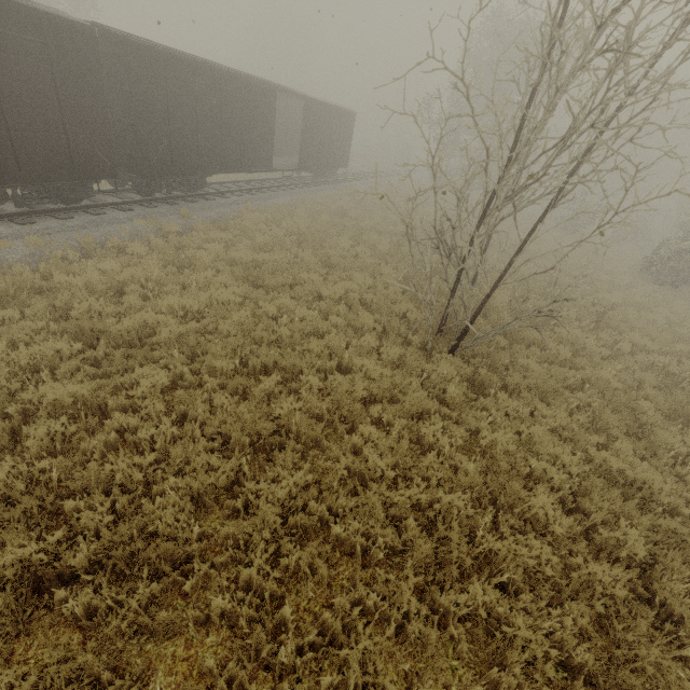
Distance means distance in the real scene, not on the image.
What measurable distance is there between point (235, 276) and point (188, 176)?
7.32 metres

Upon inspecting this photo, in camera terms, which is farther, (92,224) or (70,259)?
(92,224)

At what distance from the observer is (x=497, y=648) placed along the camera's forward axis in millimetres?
3805

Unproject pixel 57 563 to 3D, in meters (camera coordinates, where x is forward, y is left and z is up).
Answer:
(3.45, 2.87, -2.18)

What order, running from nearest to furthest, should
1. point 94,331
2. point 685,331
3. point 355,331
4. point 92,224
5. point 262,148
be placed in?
point 94,331 < point 355,331 < point 92,224 < point 685,331 < point 262,148

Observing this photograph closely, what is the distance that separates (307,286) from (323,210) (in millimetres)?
9605

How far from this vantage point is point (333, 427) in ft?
20.0

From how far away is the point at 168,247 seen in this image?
10.8 m

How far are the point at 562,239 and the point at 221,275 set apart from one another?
2494 cm

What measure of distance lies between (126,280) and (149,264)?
157 centimetres

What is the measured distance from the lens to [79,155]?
9789mm

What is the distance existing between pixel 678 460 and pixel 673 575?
3.08 metres

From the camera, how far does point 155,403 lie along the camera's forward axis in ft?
17.1

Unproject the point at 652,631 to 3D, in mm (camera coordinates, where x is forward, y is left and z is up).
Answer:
(3787, -3379, -3142)

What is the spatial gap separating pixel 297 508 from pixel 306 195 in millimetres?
20255

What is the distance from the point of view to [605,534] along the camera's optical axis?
485cm

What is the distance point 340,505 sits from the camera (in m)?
4.57

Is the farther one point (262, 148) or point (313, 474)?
point (262, 148)

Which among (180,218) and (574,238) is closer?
(180,218)

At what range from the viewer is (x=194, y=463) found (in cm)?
452

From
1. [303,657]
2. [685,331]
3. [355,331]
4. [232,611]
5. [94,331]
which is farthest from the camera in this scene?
[685,331]

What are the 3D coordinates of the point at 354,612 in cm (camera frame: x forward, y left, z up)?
(365, -10, -283)

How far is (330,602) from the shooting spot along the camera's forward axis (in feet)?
12.8
